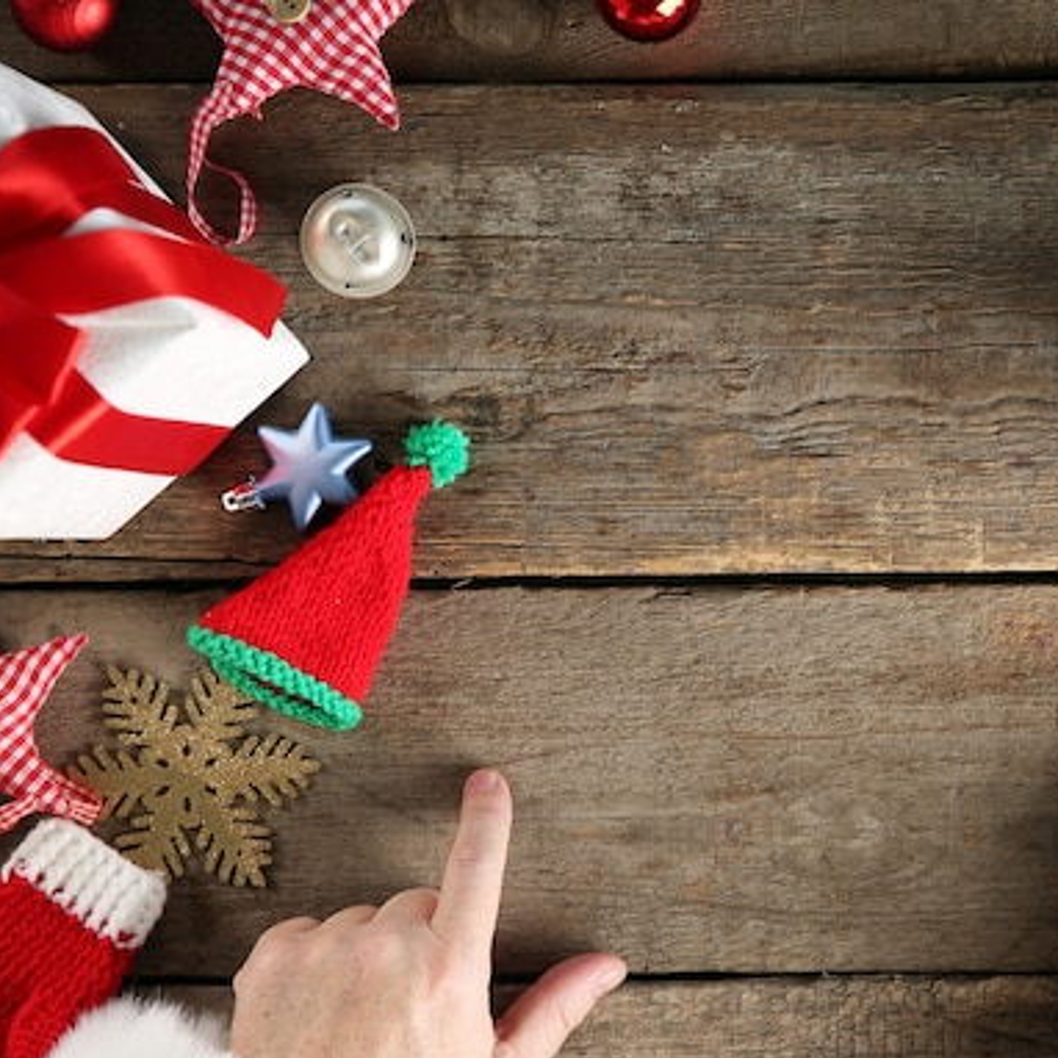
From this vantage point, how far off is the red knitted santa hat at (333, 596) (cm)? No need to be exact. 68
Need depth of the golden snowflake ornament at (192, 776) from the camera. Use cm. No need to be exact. 72
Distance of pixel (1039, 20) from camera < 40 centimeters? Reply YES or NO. NO
